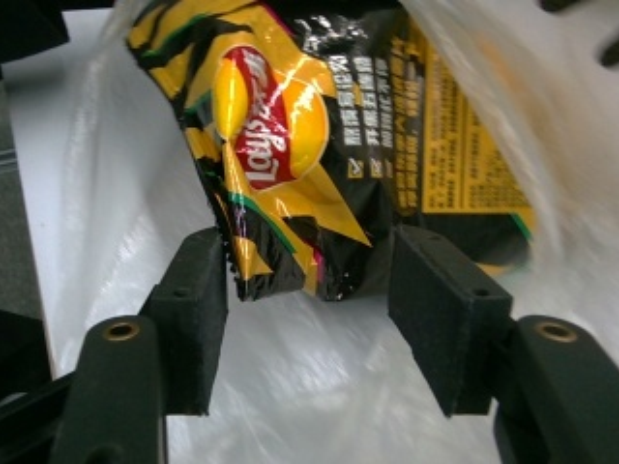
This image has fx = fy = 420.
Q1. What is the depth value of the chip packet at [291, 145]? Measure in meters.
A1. 0.113 m

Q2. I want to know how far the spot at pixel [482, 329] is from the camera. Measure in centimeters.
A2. 7.2 cm

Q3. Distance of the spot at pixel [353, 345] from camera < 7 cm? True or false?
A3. false

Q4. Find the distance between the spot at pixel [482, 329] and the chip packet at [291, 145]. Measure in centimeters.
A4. 6.6 cm

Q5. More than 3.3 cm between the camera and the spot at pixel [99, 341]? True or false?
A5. true

